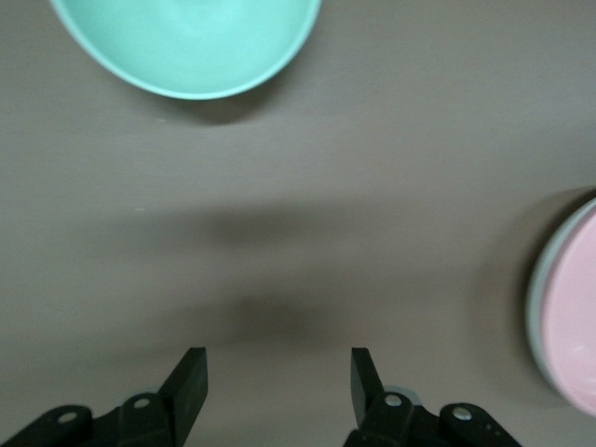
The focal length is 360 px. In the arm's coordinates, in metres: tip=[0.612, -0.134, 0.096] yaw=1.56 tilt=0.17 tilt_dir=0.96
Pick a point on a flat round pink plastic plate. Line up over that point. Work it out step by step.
Flat round pink plastic plate: pixel (570, 321)
Going straight down, the gripper lands at: (266, 285)
Gap right in the image ~ 0.257 m
Gap up in the image ~ -0.047 m
Image right, in the arm's axes = (cos(yaw), sin(yaw)) = (cos(1.56), sin(1.56)) = (0.011, 1.000)
Image up, in the arm's axes = (-sin(yaw), cos(yaw)) = (-1.000, 0.011)
Move = gap right * image right + gap up * image up = 0.257 * (0.011, 1.000) + (-0.047) * (-1.000, 0.011) = (0.050, 0.256) m
Target = tip + move = (0.612, -0.134) + (0.050, 0.256) = (0.662, 0.122) m
Distance to move = sqrt(0.050**2 + 0.256**2) = 0.261 m
Lined up before moving (within 0.02 m)? 0.261 >= 0.02, so no
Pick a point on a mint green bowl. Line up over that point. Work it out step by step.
Mint green bowl: pixel (189, 45)
Going straight down, the gripper lands at: (266, 285)
Gap right in the image ~ -0.044 m
Gap up in the image ~ 0.164 m
Image right, in the arm's axes = (cos(yaw), sin(yaw)) = (cos(1.56), sin(1.56)) = (0.011, 1.000)
Image up, in the arm's axes = (-sin(yaw), cos(yaw)) = (-1.000, 0.011)
Move = gap right * image right + gap up * image up = -0.044 * (0.011, 1.000) + 0.164 * (-1.000, 0.011) = (-0.164, -0.042) m
Target = tip + move = (0.612, -0.134) + (-0.164, -0.042) = (0.448, -0.176) m
Distance to move = sqrt((-0.164)**2 + (-0.042)**2) = 0.169 m
Lined up before moving (within 0.02 m)? 0.169 >= 0.02, so no
